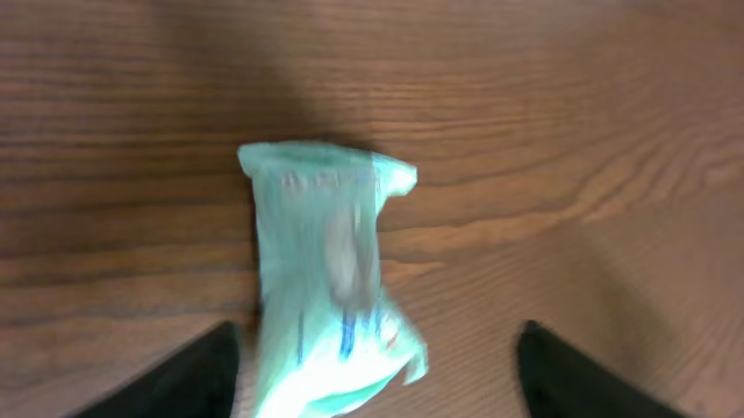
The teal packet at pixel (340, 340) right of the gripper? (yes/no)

No.

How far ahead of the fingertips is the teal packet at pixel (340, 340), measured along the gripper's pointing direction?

About 43mm.

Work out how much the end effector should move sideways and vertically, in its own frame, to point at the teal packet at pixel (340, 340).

Left: 13mm, down: 43mm.

